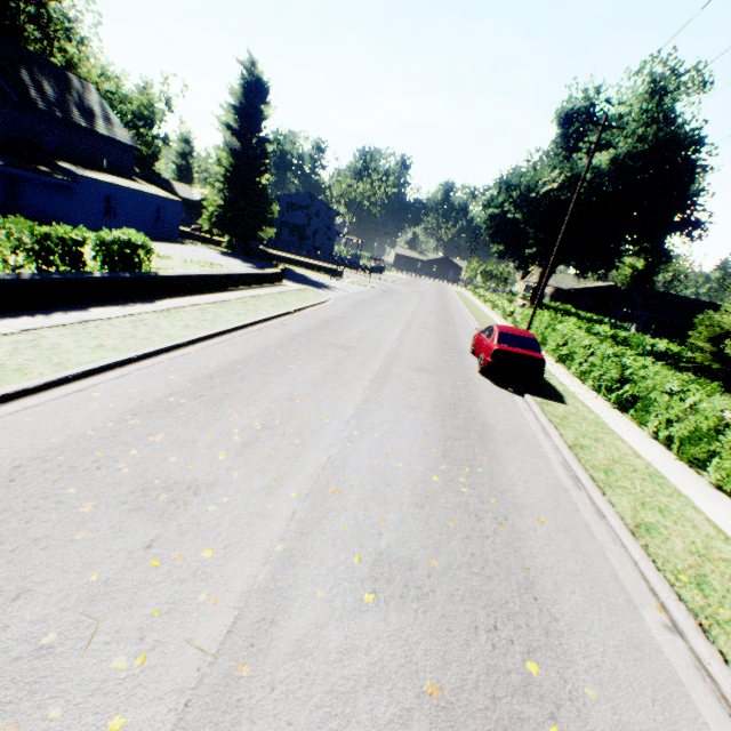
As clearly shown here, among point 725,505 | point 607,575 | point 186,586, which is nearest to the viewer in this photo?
point 186,586

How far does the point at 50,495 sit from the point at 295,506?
2484mm

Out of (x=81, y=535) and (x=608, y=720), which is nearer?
(x=608, y=720)

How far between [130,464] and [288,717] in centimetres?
326

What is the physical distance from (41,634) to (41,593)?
0.36 meters

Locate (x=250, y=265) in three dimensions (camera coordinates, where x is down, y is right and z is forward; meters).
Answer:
(-7.66, -8.79, 28.00)

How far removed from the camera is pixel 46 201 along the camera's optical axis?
24359 millimetres

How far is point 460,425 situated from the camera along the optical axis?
7.91 meters

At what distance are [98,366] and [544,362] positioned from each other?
37.6 ft

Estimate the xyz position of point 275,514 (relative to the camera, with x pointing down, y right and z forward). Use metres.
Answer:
(1.70, -1.03, 4.18)

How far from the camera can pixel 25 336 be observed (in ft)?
22.5

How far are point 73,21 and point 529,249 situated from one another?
68.2m

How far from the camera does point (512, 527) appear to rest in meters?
4.98

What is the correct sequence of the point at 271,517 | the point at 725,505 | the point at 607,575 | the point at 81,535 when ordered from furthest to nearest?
the point at 725,505
the point at 607,575
the point at 271,517
the point at 81,535

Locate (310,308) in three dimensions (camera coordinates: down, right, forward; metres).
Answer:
(-2.60, -2.54, 16.78)

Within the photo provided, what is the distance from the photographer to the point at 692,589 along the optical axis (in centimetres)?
446

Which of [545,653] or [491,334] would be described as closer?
[545,653]

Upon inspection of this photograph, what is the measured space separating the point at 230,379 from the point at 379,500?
4.17 m

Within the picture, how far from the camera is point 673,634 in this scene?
3.90m

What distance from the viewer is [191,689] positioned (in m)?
2.49

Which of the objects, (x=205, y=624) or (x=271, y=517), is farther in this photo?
(x=271, y=517)

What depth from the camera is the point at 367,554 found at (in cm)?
394

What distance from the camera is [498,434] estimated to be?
7926mm
